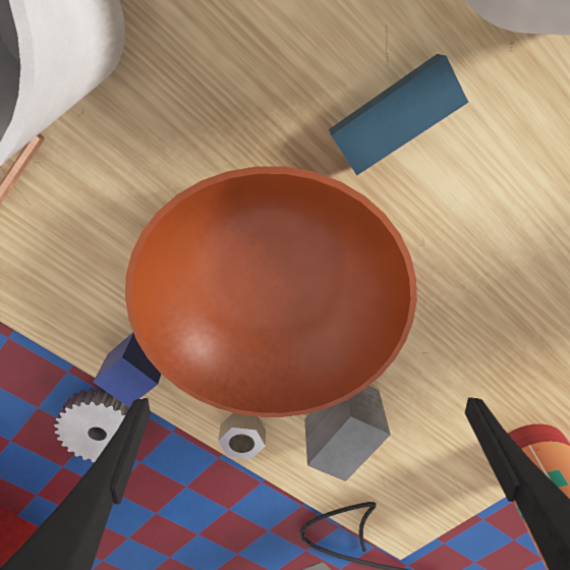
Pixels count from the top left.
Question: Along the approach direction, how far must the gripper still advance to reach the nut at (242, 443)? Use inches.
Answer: 4.5in along the approach axis.

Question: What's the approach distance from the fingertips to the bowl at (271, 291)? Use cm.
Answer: Estimated 11.2cm.

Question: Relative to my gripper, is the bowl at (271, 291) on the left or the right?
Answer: The bowl at (271, 291)? left.

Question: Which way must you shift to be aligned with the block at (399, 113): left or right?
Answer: The answer is right.

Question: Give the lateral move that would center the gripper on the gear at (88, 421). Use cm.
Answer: Roughly 12.5cm to the left.

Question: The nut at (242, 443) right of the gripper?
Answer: No

